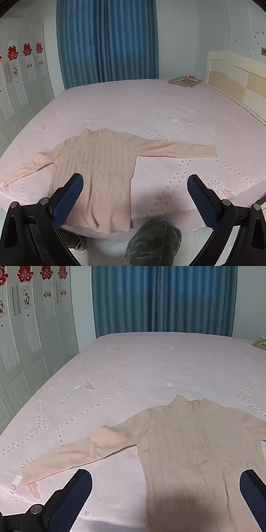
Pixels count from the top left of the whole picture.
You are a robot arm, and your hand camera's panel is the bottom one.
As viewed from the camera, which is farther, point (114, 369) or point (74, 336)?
point (74, 336)

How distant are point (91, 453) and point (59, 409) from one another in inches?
12.65

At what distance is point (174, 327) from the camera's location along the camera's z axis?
217.9 cm

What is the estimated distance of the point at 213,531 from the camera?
26.6 centimetres

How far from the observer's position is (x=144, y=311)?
2150 millimetres

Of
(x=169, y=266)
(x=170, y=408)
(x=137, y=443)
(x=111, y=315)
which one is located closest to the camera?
(x=137, y=443)

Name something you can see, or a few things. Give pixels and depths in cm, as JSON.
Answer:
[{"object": "blue curtain", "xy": [163, 277], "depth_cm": 179.9}, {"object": "pink bed", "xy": [169, 370], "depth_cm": 91.7}, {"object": "pale pink knitted sweater", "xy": [198, 465], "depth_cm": 40.3}]

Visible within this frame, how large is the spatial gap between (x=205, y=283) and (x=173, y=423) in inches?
82.98

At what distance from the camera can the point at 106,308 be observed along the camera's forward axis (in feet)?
7.27

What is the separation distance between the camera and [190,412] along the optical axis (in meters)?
0.58

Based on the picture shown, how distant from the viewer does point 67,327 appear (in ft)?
7.51

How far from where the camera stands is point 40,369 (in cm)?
182.8

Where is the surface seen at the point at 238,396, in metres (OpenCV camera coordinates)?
(0.447, -0.018, 0.665)

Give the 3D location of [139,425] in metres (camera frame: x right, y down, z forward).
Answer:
(0.019, 0.084, 0.570)

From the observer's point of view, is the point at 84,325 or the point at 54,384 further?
the point at 84,325

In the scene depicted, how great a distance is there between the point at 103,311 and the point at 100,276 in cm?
52.9

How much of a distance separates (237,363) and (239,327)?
1458 mm

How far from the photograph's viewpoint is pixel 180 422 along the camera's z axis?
54.8cm
